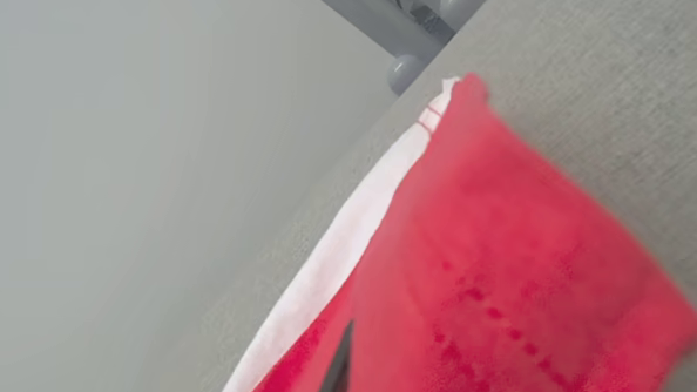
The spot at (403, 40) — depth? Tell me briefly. 532 millimetres from the camera.
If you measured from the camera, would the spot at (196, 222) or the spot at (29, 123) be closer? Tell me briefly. The spot at (29, 123), by the look of it.
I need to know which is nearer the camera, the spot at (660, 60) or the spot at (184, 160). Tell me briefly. It's the spot at (660, 60).
